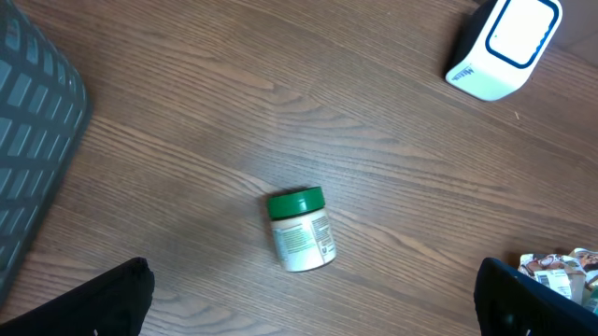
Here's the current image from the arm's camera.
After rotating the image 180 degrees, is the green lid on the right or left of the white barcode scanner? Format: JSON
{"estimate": "right"}
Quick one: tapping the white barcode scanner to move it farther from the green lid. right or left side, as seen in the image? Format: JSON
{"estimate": "left"}
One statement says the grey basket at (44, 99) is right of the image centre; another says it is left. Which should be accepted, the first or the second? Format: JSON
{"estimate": "the second"}
